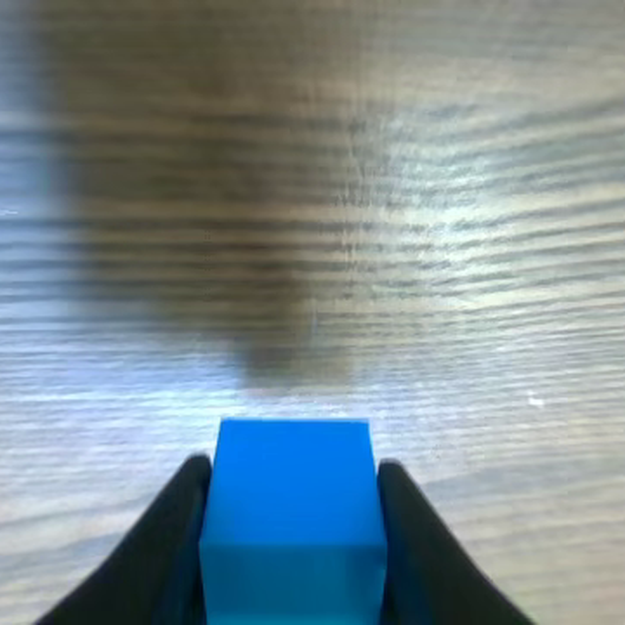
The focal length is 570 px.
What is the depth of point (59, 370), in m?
0.129
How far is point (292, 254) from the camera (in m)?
0.117
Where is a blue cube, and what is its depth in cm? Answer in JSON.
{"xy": [292, 532], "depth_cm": 7.4}
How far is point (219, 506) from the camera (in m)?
0.078
